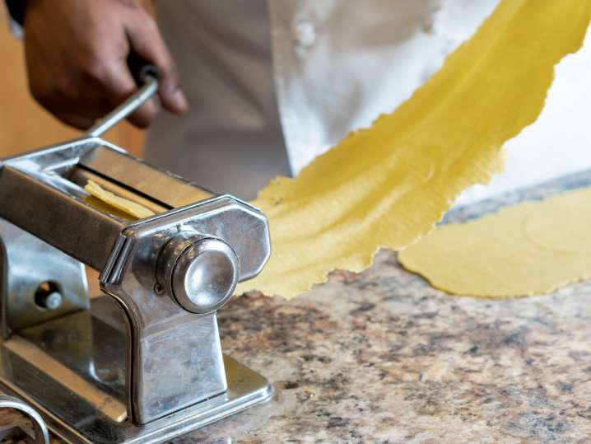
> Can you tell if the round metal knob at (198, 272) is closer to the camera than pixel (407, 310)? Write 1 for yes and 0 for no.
1
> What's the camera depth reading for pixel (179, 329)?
90.5 cm
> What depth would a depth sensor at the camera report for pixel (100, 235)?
87.6 cm
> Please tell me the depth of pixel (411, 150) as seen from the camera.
112.7 cm
